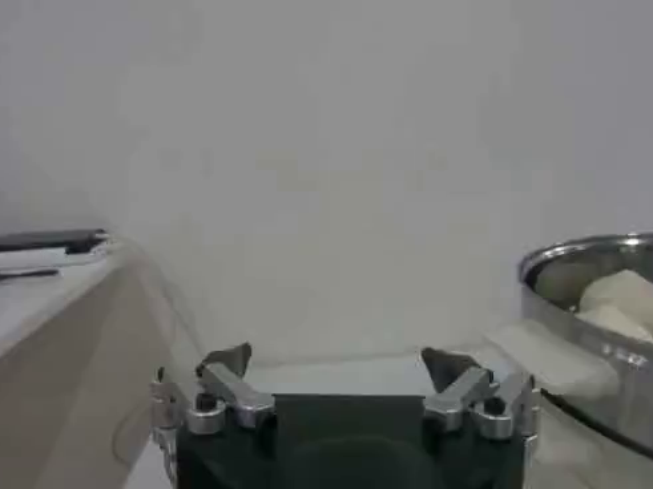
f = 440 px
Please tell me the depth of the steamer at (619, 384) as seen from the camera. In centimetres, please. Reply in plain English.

From the viewpoint of this photo, the steamer at (619, 384) is 26.8 centimetres away.

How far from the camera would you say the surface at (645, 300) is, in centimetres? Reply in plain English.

The distance between the lens and the surface at (645, 300) is 41.0 centimetres.

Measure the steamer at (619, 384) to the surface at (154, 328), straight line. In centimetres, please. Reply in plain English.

Going straight from the steamer at (619, 384) to the surface at (154, 328) covers 59.3 centimetres.

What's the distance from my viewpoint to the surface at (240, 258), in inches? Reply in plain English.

Seen from the camera, the surface at (240, 258) lies at a depth of 25.2 inches.

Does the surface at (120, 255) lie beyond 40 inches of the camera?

no

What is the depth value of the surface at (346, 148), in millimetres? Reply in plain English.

The distance from the camera to the surface at (346, 148) is 607 millimetres.

